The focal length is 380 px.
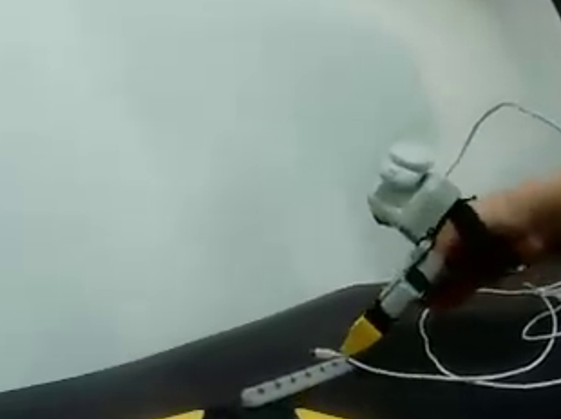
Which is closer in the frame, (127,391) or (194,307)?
(127,391)

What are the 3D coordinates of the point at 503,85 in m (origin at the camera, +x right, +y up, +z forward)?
(1.108, 0.624, 1.590)

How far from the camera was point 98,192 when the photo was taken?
1.821ft

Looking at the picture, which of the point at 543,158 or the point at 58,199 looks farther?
the point at 543,158

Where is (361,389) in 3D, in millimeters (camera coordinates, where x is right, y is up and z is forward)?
(67, -142, 279)

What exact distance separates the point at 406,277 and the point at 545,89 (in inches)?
79.28

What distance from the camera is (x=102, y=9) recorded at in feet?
1.98

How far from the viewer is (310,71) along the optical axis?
85.3 cm

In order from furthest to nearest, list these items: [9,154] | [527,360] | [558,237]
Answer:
1. [9,154]
2. [558,237]
3. [527,360]

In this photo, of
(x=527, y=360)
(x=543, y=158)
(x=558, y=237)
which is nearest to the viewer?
(x=527, y=360)

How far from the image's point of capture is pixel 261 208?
71.6cm

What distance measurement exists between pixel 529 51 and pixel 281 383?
220.6 centimetres

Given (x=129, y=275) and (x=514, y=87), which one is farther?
(x=514, y=87)

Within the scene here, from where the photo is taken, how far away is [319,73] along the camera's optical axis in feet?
2.85

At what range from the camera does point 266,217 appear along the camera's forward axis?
0.72m

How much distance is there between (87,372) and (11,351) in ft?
0.41

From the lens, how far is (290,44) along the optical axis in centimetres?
83.6

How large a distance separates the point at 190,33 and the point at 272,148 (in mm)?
290

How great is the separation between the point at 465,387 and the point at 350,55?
0.89 meters

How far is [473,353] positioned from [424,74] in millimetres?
1061

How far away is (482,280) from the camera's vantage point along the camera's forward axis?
0.31 m

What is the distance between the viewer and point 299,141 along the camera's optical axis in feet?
2.60

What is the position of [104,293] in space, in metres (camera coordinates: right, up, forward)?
(-0.268, -0.126, 0.531)
